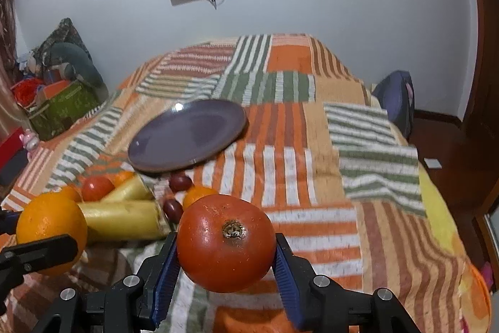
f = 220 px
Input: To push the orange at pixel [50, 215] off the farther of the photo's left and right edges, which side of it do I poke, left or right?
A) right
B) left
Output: B)
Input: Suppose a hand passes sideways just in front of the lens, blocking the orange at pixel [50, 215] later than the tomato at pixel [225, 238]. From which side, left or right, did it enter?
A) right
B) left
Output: A)
